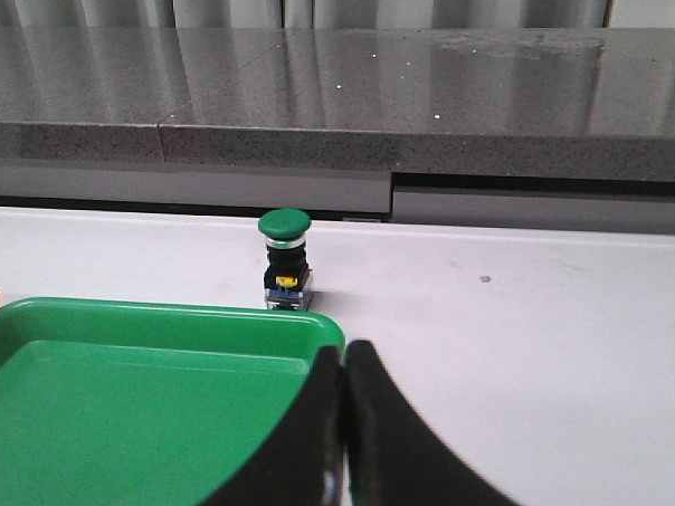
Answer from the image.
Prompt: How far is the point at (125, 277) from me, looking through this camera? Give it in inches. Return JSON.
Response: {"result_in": 18.8}

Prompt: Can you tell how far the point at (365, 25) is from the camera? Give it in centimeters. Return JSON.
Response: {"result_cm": 102.6}

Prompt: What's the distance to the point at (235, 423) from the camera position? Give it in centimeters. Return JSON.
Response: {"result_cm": 33.2}

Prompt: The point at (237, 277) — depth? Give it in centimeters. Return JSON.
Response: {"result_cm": 47.3}

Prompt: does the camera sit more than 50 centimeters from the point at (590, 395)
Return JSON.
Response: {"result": false}

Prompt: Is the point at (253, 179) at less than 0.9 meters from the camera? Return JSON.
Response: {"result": true}

